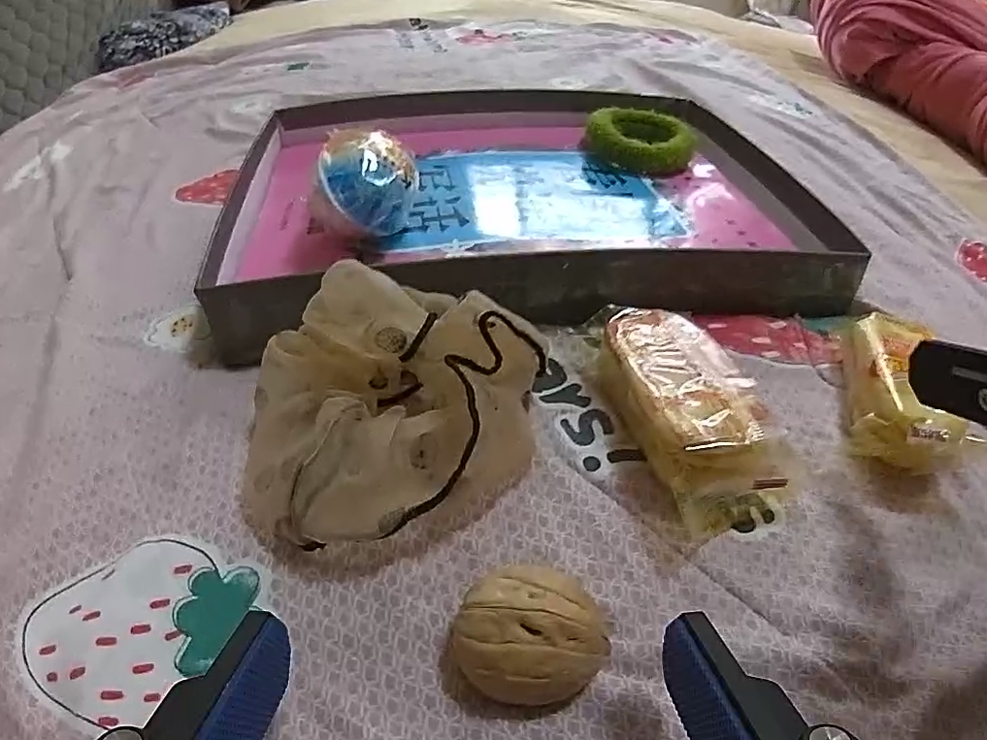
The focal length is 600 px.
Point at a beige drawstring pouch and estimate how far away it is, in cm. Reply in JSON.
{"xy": [385, 428], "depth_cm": 15.5}
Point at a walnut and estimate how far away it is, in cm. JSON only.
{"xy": [528, 648], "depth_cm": 12.3}
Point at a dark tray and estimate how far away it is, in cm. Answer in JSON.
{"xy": [541, 287], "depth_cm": 22.4}
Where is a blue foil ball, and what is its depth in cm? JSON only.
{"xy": [368, 180], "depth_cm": 23.7}
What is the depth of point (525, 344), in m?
0.176
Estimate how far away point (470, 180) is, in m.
0.316
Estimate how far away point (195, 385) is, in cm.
20.9
